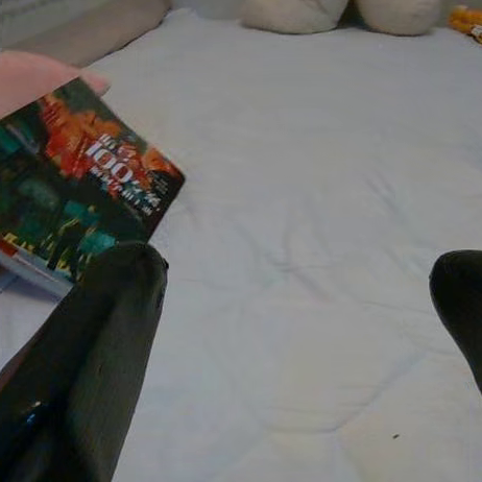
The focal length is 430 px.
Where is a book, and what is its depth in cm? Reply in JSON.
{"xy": [56, 184], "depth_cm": 32.4}
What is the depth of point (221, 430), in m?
0.240
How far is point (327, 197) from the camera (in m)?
0.440
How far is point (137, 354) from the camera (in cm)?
8.3
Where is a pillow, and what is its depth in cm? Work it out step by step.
Pixel: (282, 6)
Edges: (242, 7), (345, 7)
Span in pixels = 345 - 242 = 103 px
Real span ≈ 25.5 cm
Depth = focal length · real span / span in pixels = 430 · 25.5 / 103 = 106.5 cm
